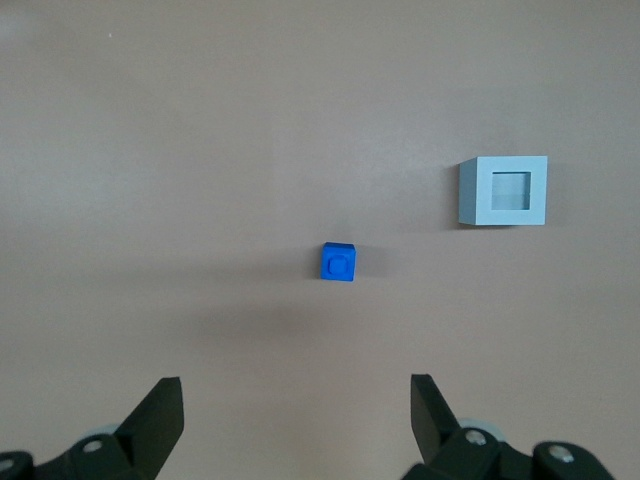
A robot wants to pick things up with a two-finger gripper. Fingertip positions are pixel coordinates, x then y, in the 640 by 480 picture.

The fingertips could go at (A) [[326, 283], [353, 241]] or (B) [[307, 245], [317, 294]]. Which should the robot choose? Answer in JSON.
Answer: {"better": "A", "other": "slips"}

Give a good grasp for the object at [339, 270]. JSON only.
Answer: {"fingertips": [[315, 260], [361, 264]]}

